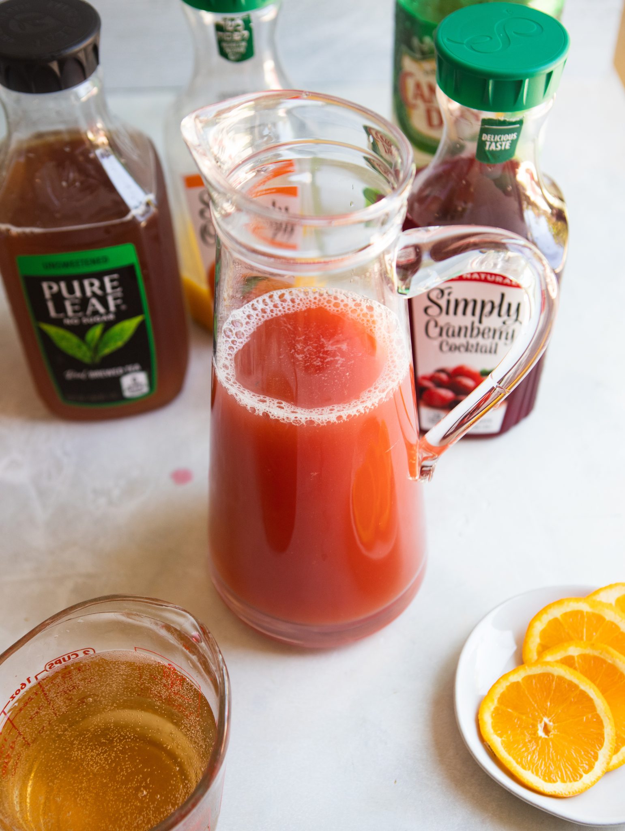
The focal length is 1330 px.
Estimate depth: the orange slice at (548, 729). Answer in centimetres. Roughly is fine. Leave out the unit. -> 68
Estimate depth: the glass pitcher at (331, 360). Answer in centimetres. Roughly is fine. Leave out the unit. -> 64
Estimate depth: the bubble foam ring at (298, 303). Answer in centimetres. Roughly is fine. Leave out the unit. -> 65
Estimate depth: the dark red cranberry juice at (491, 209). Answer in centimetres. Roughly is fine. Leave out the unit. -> 74
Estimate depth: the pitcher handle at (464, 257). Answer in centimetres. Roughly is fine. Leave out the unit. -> 63
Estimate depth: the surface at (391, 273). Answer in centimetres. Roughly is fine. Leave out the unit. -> 64
